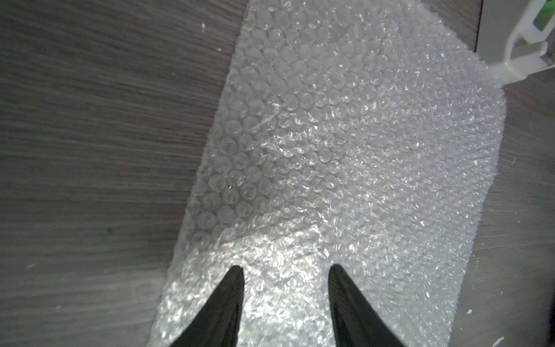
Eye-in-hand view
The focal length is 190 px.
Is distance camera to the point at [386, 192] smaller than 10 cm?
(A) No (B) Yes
A
